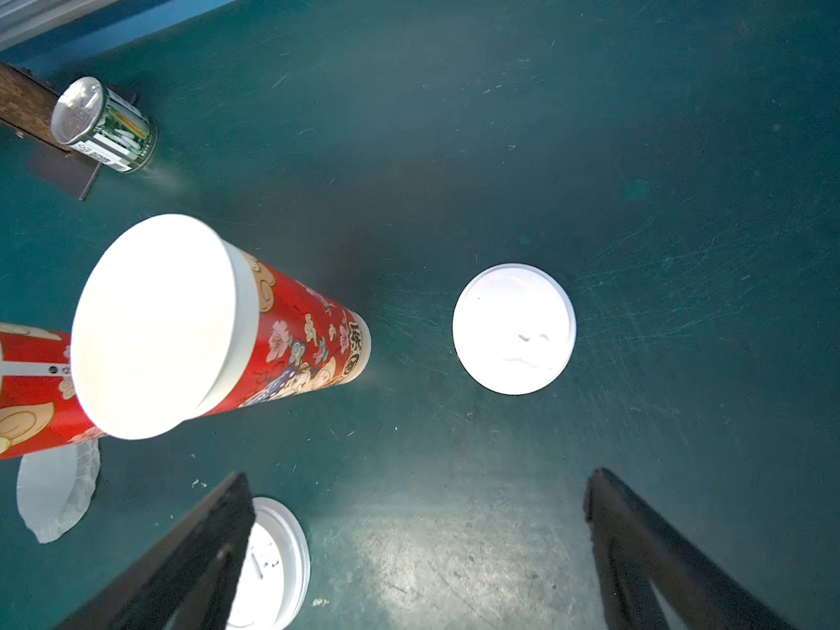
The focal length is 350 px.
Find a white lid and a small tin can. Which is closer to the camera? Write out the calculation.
White lid: at (513, 316), depth ≈ 26.2 cm
Small tin can: at (97, 123), depth ≈ 37.4 cm
Compare the depths: 26.2 < 37.4
Closer: white lid
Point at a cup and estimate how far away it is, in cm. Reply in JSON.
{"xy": [198, 333], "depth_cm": 14.4}
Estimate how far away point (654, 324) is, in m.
0.250
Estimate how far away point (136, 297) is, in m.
0.158
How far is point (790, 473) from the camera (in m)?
0.214
